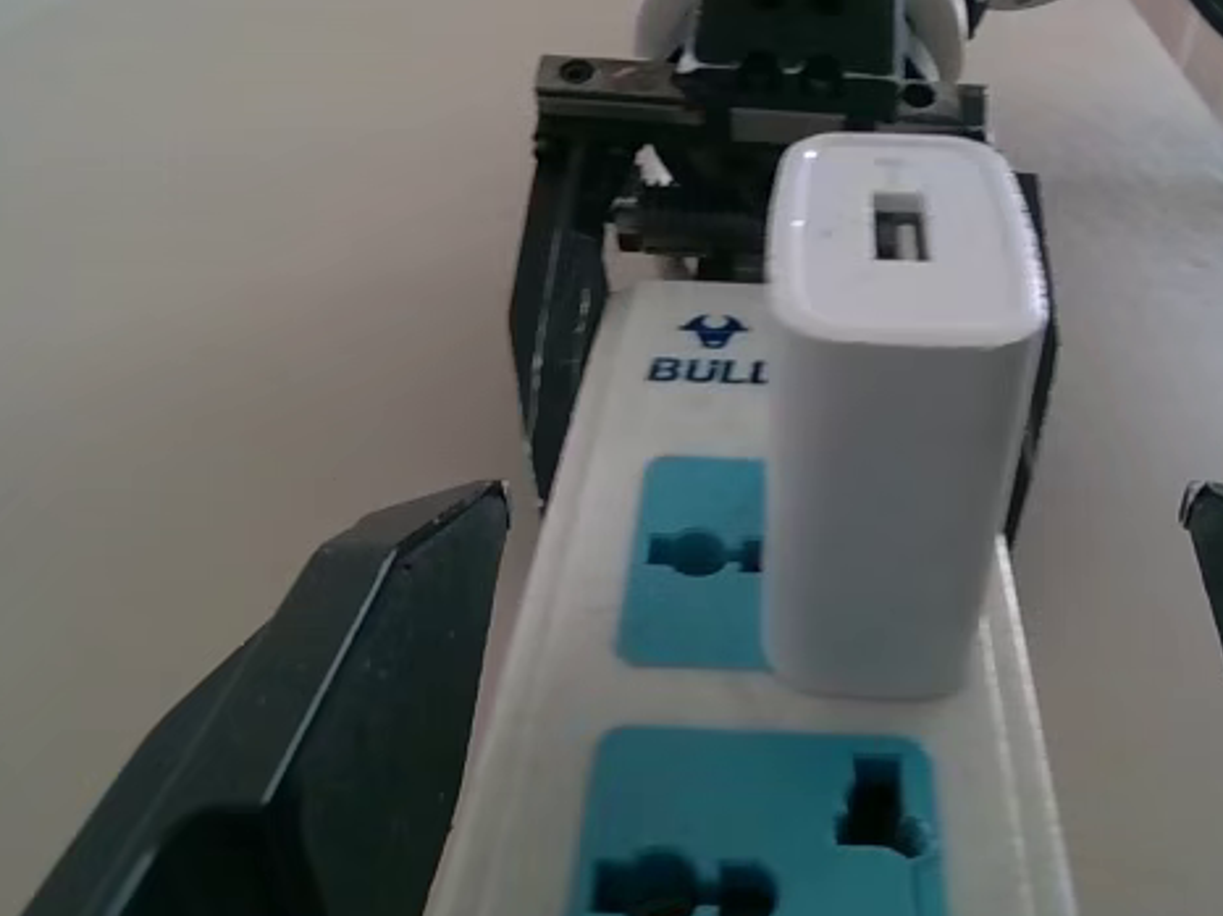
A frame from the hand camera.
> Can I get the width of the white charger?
2.1 centimeters
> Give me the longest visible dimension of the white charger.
5.7 centimeters
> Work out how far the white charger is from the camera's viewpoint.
8.3 centimeters
